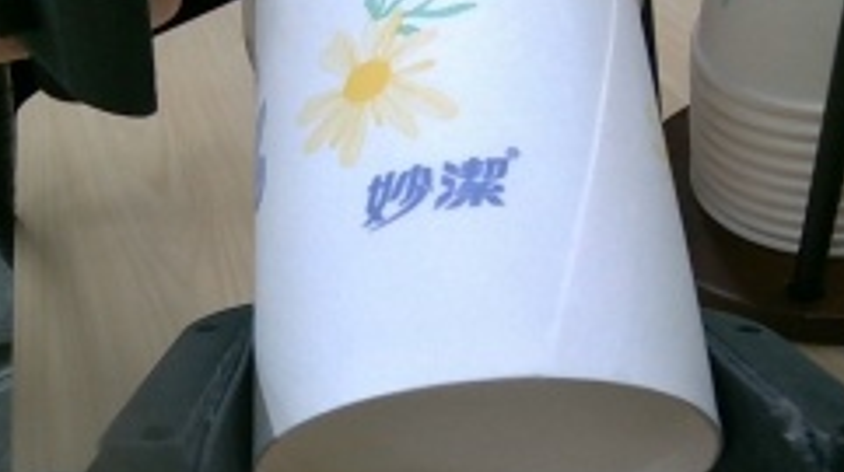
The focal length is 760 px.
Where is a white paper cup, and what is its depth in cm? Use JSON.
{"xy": [485, 403], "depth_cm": 6.4}
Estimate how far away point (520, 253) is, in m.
0.06
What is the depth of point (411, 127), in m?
0.07
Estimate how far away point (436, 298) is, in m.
0.06
